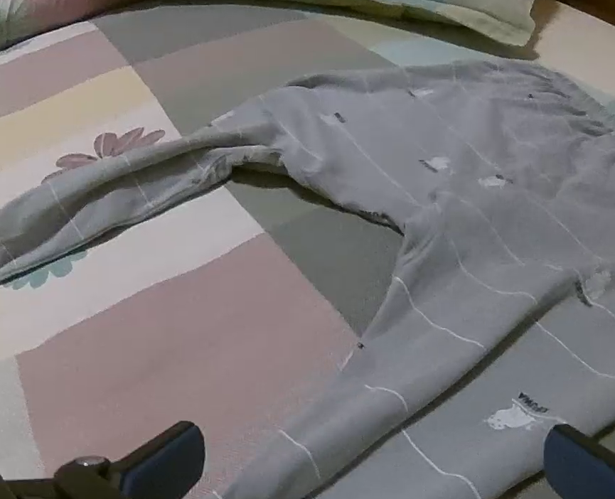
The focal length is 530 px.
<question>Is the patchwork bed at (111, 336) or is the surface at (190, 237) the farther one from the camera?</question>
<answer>The more distant is the surface at (190, 237).</answer>
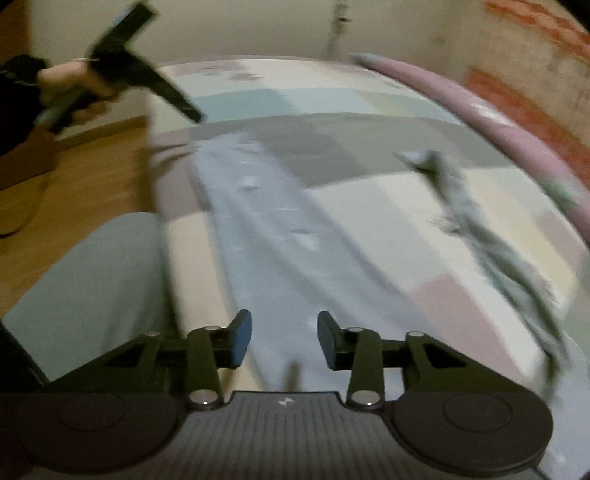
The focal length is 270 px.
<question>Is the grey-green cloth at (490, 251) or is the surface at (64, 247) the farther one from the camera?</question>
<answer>The more distant is the surface at (64, 247).</answer>
